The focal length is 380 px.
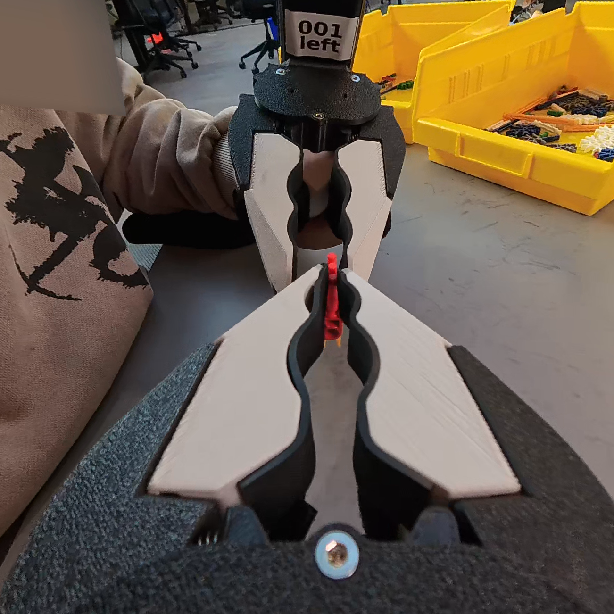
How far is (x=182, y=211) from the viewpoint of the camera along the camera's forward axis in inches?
15.89

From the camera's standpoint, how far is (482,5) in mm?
548

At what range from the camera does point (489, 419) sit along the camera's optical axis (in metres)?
0.07

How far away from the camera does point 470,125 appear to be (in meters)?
0.44

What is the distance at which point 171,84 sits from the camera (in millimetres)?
3946

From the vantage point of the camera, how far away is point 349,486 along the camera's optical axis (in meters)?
0.19

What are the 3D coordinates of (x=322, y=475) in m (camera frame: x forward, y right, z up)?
(0.197, 0.010, -0.088)

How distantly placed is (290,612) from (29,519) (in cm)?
23.2

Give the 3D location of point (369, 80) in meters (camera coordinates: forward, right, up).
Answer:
(0.224, 0.039, 0.134)

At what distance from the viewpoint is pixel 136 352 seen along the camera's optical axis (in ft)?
0.96

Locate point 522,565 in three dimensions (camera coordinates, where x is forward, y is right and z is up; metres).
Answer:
(0.051, 0.031, -0.037)

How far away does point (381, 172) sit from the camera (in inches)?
7.70

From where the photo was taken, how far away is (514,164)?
12.87 inches
